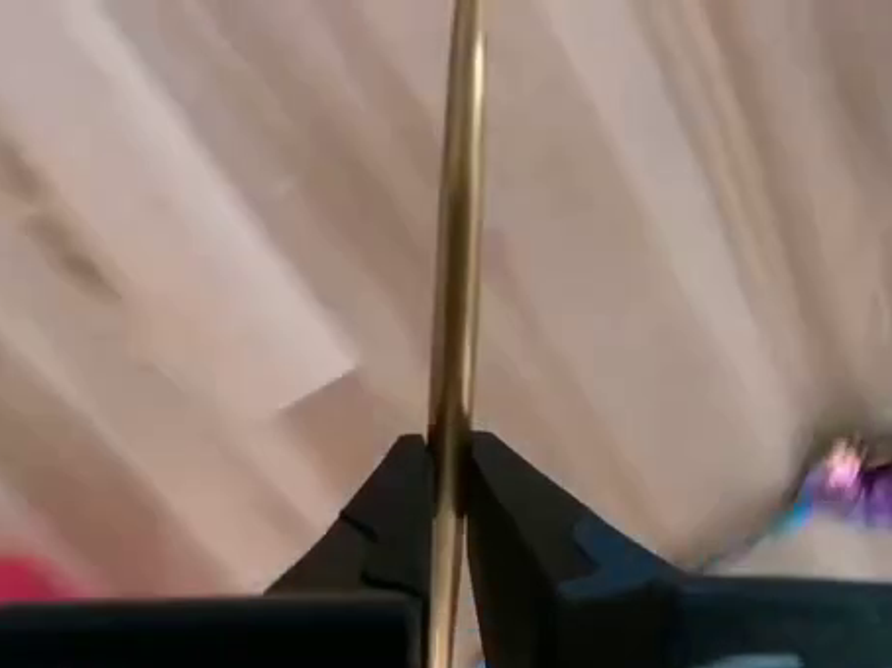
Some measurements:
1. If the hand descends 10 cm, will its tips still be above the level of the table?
no
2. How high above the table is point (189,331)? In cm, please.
Its height is 0.0 cm.
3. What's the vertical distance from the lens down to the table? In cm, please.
The camera is at 17.0 cm.
